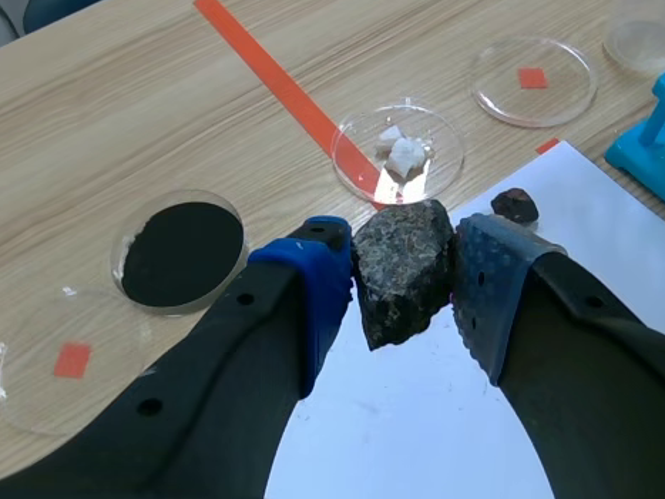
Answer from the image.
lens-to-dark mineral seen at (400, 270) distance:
13.9 centimetres
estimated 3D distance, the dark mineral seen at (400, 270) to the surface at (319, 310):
2.7 centimetres
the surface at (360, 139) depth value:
40.2 centimetres
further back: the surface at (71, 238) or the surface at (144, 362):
The surface at (71, 238)
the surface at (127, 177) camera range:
41.1 centimetres
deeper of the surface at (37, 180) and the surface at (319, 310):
The surface at (37, 180)
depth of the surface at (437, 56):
44.1 centimetres
